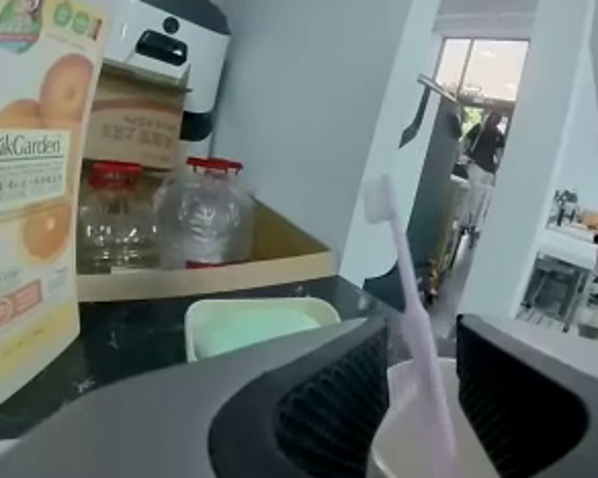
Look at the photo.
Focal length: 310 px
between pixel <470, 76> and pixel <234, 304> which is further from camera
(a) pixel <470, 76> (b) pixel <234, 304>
(a) pixel <470, 76>
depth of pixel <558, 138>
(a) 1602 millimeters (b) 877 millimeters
(b) 877 millimeters
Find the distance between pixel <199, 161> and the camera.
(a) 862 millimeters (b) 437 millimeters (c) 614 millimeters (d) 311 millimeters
(a) 862 millimeters
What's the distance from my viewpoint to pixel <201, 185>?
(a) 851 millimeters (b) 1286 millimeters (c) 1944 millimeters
(a) 851 millimeters
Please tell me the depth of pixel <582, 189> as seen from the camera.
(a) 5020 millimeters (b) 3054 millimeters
(b) 3054 millimeters
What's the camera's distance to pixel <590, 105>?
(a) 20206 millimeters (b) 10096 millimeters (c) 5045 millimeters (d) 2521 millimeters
(d) 2521 millimeters
